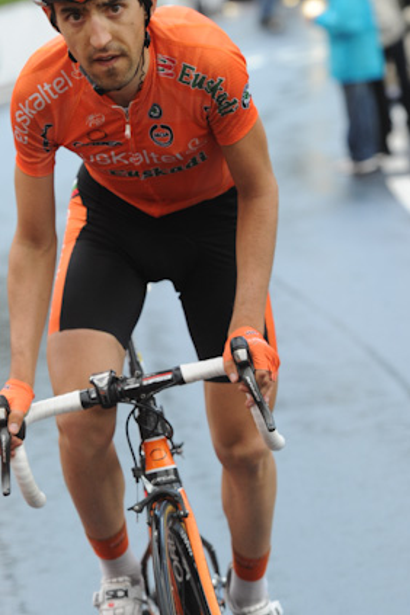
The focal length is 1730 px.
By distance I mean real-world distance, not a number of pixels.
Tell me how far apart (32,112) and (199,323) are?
2.57 ft

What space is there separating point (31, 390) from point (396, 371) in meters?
4.46

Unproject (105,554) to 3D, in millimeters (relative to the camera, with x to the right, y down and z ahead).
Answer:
(-263, 652, 4556)

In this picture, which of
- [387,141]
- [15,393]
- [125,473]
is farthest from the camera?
[387,141]

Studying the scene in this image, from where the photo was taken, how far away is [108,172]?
180 inches

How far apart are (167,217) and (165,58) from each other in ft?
1.98

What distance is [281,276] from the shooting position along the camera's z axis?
11.0 meters

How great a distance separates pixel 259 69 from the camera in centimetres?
2418

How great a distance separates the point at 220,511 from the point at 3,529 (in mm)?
850

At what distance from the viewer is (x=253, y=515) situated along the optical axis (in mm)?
4623

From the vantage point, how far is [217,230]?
4.70 meters

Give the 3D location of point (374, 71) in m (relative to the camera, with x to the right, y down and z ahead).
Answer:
(1.41, -1.97, 14.51)

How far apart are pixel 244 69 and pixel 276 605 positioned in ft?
4.73

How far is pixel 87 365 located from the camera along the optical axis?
437 cm

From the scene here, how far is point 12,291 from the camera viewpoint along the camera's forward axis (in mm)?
4457

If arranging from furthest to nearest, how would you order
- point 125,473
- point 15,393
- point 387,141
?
point 387,141 > point 125,473 > point 15,393

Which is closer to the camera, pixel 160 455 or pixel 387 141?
pixel 160 455

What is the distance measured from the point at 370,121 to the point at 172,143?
10288 millimetres

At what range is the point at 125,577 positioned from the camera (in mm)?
4565

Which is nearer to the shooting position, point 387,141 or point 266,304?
point 266,304

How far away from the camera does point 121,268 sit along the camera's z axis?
465 centimetres

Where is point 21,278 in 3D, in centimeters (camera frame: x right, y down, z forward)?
(-47, -7, 445)

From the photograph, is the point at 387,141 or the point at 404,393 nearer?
the point at 404,393
